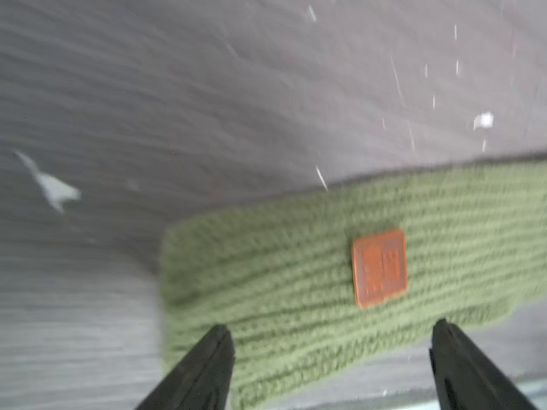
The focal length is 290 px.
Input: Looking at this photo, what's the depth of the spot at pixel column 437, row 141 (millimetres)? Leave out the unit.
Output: 147
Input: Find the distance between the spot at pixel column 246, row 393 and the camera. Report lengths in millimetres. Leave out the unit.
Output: 159
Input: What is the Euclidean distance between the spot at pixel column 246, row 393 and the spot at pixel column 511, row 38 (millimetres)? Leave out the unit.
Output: 231
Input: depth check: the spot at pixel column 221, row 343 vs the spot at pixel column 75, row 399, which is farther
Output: spot at pixel column 75, row 399
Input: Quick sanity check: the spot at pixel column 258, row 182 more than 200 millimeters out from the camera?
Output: no
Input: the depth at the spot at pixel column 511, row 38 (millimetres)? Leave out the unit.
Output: 141
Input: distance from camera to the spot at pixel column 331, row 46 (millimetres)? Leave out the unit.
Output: 121
